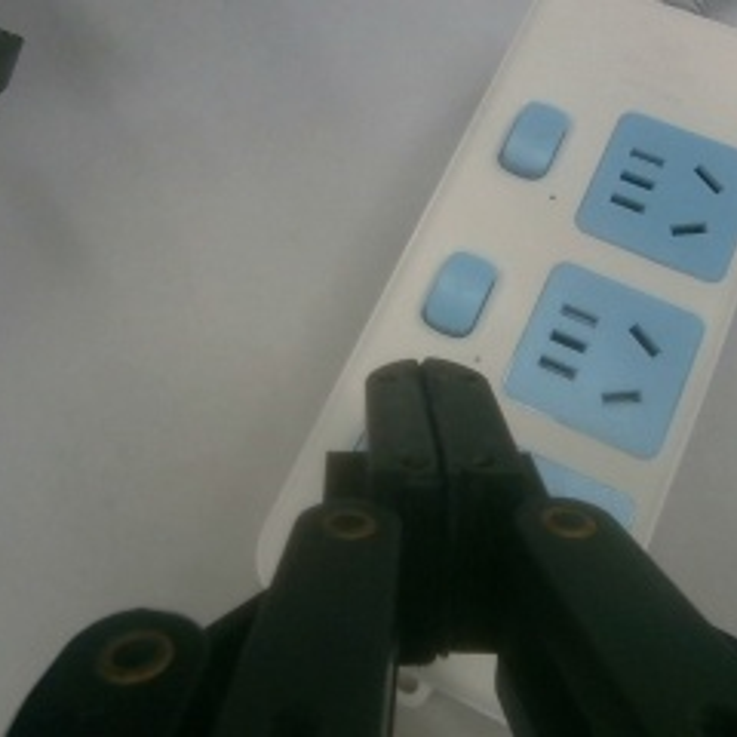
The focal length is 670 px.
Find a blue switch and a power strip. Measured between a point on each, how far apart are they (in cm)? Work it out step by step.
Blue switch: at (462, 290), depth: about 14.3 cm
Power strip: at (695, 78), depth: about 15.6 cm
Difference in the image plane: about 7.7 cm
Depth difference = 15.6 - 14.3 = 1.3 cm
Distance = sqrt(difference in the image plane^2 + depth difference^2) = sqrt(7.7^2 + 1.3^2) = 7.8 cm
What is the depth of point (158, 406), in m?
0.172
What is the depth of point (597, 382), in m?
0.138
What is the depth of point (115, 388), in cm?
17.4
